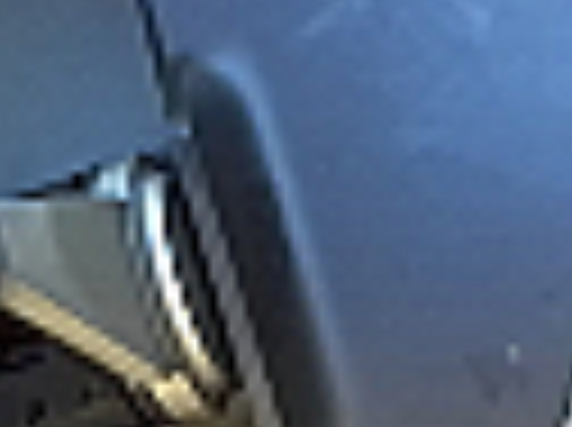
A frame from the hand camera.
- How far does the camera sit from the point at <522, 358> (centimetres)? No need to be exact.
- 38 cm
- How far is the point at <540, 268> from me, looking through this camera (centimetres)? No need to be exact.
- 39 cm
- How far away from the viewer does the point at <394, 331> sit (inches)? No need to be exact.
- 15 in
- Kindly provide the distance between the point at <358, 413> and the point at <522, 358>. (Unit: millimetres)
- 73 mm
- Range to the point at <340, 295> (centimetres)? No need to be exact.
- 39 cm
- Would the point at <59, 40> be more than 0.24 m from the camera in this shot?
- Yes
